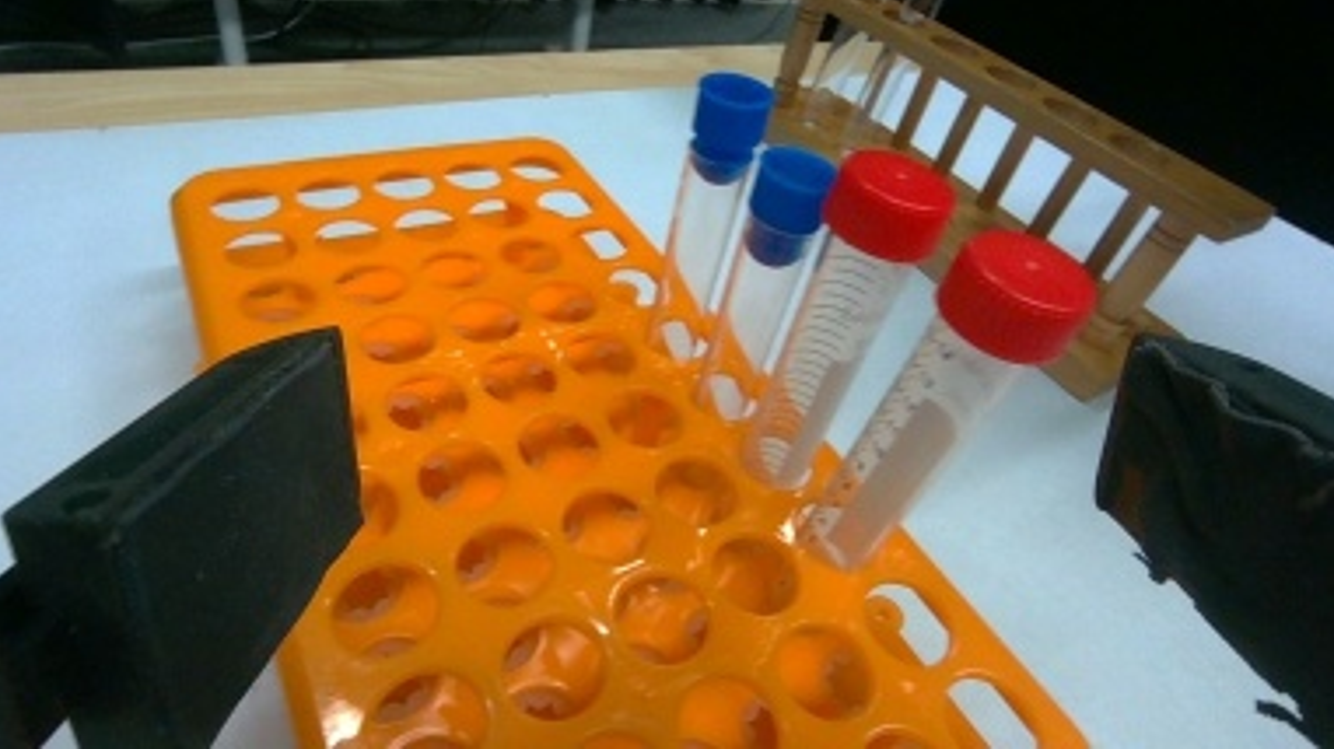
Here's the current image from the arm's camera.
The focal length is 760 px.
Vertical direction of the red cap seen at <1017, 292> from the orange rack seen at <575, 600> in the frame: up
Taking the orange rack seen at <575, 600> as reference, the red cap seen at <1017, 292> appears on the right side in the photo.
